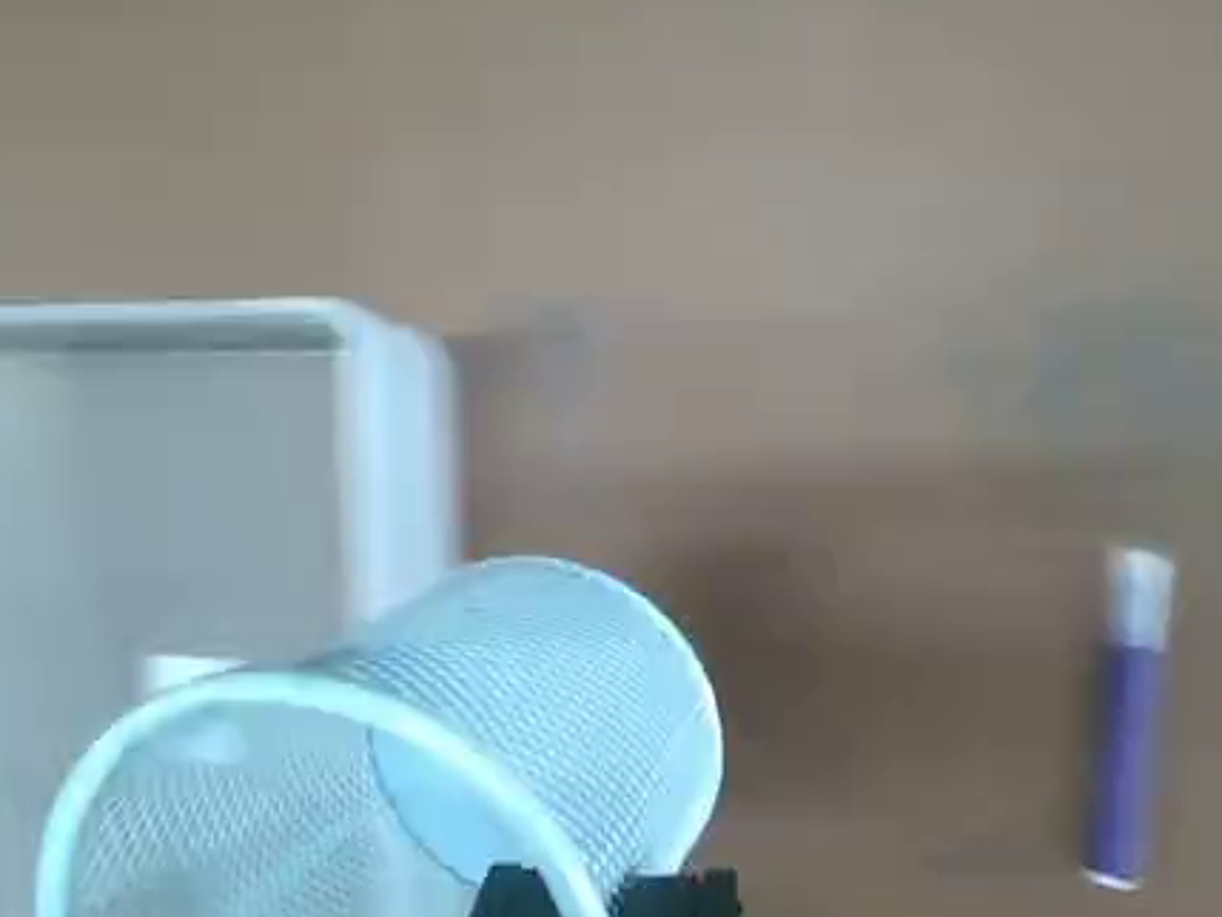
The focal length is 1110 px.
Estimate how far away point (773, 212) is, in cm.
39.2
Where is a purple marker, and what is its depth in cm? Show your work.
Location: (1140, 576)
Edge pixels: (1118, 890), (1142, 549)
Size in the image = √((1142 - 1118)² + (890 - 549)²) = 342 px
True size ≈ 13.5 cm
Depth = focal length · true size / size in the image = 1110 · 13.5 / 342 = 43.8 cm
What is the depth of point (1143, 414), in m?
0.39
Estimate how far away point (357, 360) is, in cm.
34.4
